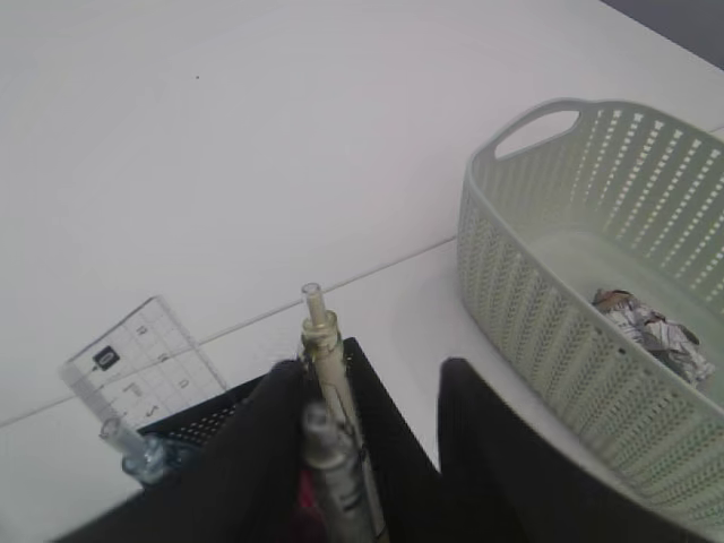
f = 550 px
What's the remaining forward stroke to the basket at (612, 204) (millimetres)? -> 244
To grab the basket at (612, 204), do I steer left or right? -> right
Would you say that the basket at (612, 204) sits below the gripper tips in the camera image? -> no
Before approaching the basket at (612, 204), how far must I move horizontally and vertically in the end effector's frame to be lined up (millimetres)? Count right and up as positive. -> (155, -26)
